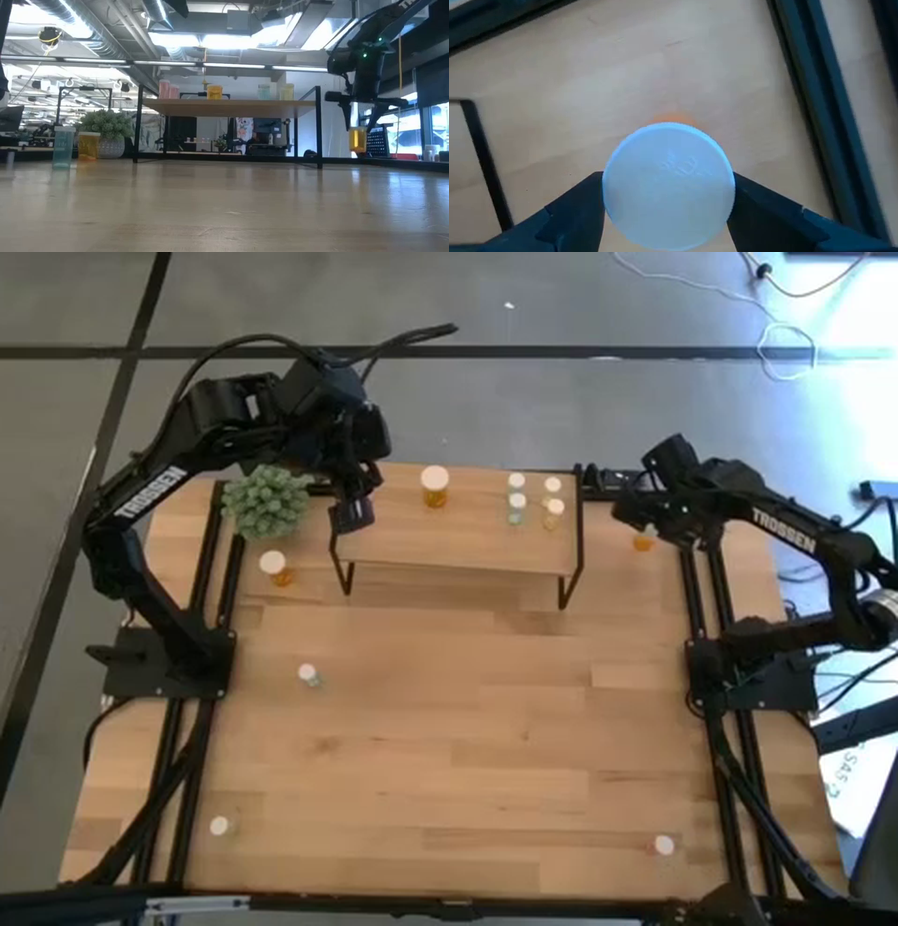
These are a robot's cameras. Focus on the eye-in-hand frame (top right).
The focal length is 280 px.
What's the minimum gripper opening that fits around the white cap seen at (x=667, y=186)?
1.7 inches
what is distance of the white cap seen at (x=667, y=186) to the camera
3.6 inches
